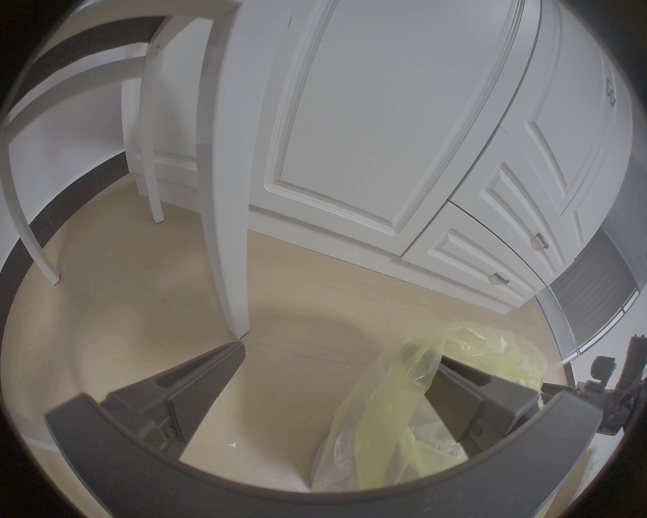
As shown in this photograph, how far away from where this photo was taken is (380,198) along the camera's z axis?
12.75 inches

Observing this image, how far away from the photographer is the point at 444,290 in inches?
20.13

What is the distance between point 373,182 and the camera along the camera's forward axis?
0.303m

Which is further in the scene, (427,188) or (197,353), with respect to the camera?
(427,188)

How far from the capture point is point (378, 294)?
1.420 feet

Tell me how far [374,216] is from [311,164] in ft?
0.536

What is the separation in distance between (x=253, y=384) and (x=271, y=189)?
353 mm

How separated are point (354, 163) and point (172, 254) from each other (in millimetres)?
414

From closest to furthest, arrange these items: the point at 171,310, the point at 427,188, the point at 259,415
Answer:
the point at 259,415 < the point at 171,310 < the point at 427,188

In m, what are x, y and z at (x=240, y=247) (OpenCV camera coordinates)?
(-0.067, -0.010, 0.133)

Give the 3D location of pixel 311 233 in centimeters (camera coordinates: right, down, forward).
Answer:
(-2.9, -6.2, 41.5)

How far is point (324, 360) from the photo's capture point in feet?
0.927

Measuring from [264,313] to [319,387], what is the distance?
16.1cm

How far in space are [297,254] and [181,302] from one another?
27.5 centimetres

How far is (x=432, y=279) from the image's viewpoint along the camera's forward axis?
1.572 feet

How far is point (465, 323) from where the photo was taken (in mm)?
469

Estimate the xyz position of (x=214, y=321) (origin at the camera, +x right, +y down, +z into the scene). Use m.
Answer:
(-0.186, 0.105, 0.259)

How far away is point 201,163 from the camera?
79 mm

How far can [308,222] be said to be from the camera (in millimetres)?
382

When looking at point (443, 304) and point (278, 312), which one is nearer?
point (278, 312)

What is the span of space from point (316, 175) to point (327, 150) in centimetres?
5.1

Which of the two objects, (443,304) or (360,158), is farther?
(443,304)

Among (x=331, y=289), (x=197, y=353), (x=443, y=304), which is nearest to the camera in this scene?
(x=197, y=353)
